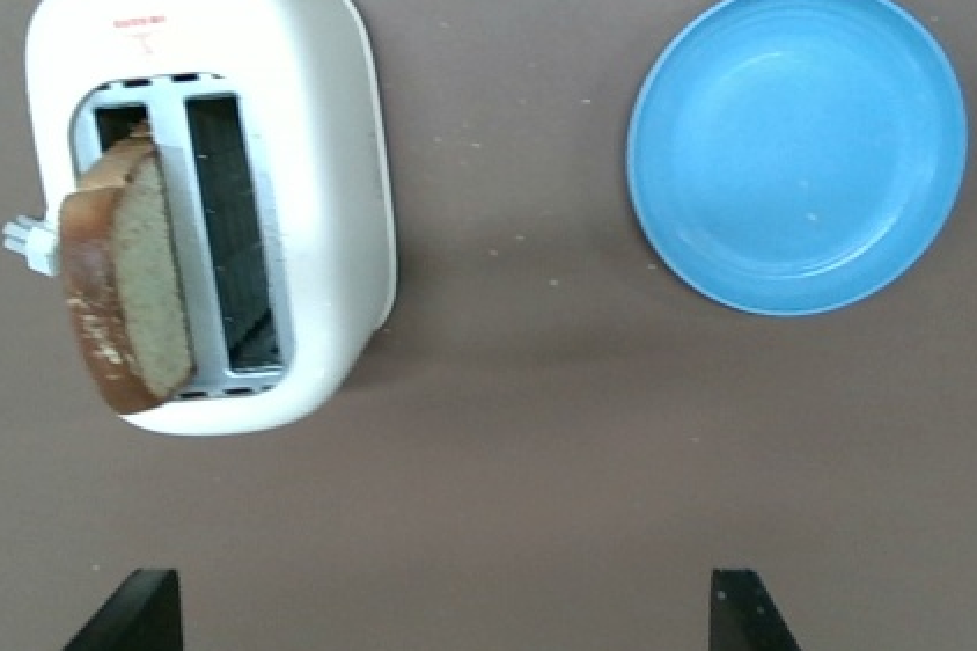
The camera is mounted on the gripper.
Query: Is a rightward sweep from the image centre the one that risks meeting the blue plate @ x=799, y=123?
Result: yes
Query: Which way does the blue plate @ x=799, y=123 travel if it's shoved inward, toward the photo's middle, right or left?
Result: left
